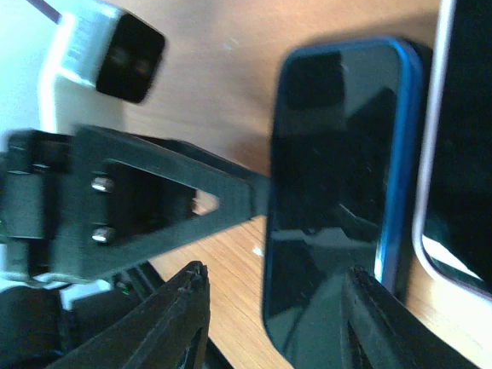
The gripper must shift which way to line up with the phone at x=344, y=175, left or right?
a: left b: right
Answer: b: right
wrist cam: the phone at x=344, y=175 above or below the jaws' center line, how far
No need to be exact.
Answer: 8 mm up
What's the approach distance from the fingertips to the phone at x=344, y=175?
a: 28 mm b: 45 mm c: 18 mm
Answer: b: 45 mm
